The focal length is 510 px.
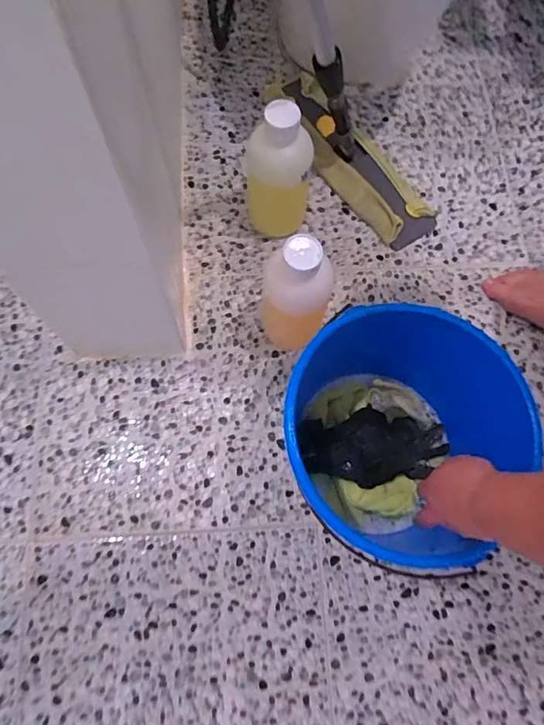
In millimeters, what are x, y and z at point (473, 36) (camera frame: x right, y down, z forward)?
(400, -648, 1011)

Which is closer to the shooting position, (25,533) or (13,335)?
(25,533)

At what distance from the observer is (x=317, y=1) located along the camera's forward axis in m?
0.635

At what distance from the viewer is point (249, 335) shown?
2.623ft

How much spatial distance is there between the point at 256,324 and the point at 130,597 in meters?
0.429

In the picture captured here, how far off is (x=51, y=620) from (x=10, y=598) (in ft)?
0.208

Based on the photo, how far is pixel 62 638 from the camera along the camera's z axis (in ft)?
2.177

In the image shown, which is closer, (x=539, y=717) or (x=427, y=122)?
(x=539, y=717)

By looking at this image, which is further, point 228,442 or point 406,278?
point 406,278

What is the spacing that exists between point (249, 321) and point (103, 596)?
44.1 cm

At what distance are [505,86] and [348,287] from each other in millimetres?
528

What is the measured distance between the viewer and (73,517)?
2.331 ft

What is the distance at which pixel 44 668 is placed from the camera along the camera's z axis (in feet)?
2.135

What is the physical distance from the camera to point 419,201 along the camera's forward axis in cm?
88.9

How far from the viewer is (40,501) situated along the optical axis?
717mm

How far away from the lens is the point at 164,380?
778 millimetres

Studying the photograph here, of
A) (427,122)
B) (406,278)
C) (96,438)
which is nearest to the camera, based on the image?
(96,438)

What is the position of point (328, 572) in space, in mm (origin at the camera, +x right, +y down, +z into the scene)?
(78, 287, 696)

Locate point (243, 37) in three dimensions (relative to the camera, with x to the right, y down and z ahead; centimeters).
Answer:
(-5.6, -63.0, 98.5)

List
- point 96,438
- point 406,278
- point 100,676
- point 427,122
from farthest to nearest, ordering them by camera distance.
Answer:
point 427,122, point 406,278, point 96,438, point 100,676

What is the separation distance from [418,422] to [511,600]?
0.270 m

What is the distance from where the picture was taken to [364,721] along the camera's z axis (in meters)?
0.639

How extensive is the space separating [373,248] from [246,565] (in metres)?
0.541
